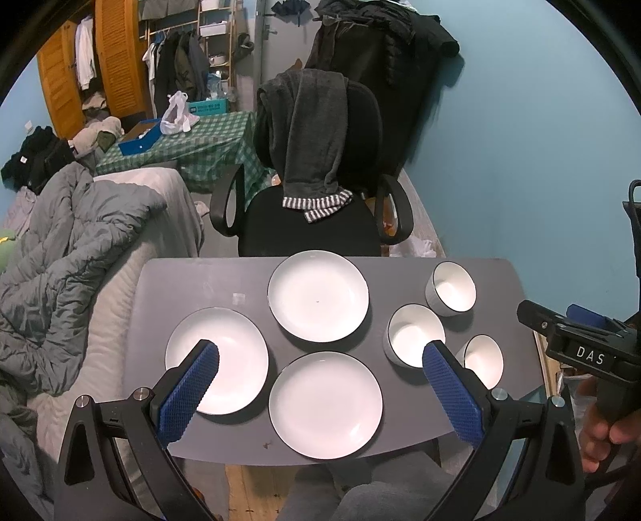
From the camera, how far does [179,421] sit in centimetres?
6.8

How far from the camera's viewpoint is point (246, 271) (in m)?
0.456

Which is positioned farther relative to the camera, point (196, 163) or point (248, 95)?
point (248, 95)

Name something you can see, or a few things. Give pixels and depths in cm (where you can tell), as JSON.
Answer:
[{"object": "grey duvet", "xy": [59, 248]}, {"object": "office chair", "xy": [314, 227], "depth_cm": 81.3}, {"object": "dark garment", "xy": [309, 132], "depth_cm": 73.8}, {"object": "grey table", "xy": [192, 280], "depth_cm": 42.7}]

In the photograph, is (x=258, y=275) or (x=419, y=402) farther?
(x=258, y=275)

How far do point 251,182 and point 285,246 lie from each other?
0.862m

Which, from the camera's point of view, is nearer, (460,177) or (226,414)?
(226,414)

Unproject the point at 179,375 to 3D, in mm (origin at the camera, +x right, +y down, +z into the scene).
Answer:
(-54, 41, 78)

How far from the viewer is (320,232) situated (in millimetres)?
805

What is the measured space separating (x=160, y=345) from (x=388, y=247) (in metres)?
0.914

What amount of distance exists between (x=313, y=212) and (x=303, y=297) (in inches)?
18.83

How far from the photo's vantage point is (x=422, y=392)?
37.2 centimetres

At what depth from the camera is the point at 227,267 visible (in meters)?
0.454

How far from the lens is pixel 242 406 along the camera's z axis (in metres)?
0.314

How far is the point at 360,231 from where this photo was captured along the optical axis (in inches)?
32.60

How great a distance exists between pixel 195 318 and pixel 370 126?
755mm

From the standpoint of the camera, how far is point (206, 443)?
0.287 meters

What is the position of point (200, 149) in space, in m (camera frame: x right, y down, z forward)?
(-0.701, -0.713, 1.215)
